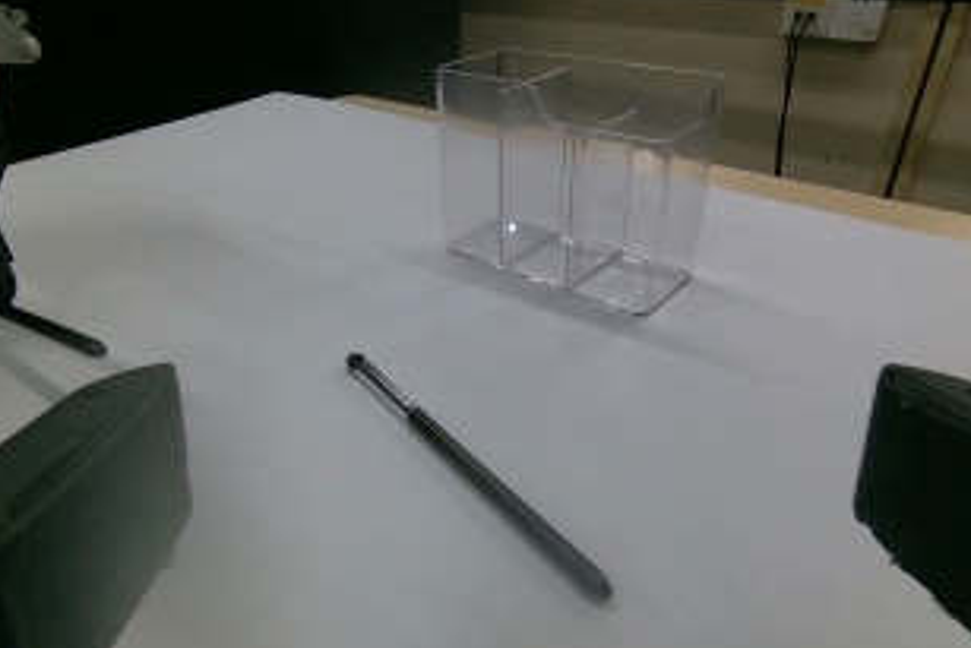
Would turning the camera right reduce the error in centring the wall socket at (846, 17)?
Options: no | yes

yes

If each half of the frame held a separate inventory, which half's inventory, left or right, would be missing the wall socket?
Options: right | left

left

